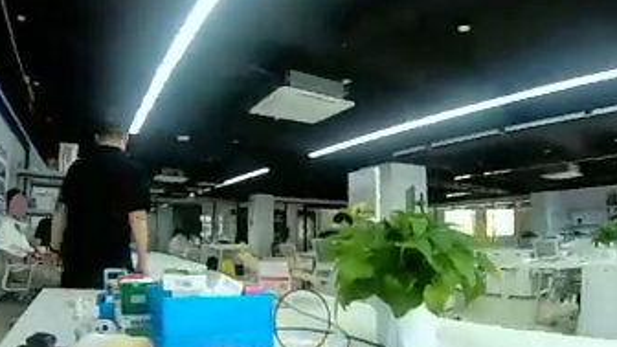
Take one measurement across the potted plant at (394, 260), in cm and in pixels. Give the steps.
Physical size ≈ 25.1 cm
Endpoints: (354, 221), (443, 306)
Size in the image = sqrt((443 - 354)^2 + (306 - 221)^2) = 123 px
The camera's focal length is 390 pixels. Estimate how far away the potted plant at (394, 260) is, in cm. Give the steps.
Depth = focal length * physical size / size in the image = 390 * 25.1 / 123 = 79.6 cm
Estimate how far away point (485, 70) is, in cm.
354.9
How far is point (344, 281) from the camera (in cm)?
71.7
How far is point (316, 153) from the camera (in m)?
5.489
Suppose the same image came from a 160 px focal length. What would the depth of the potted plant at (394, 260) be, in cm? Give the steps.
Depth = focal length * physical size / size in the image = 160 * 25.1 / 123 = 32.7 cm
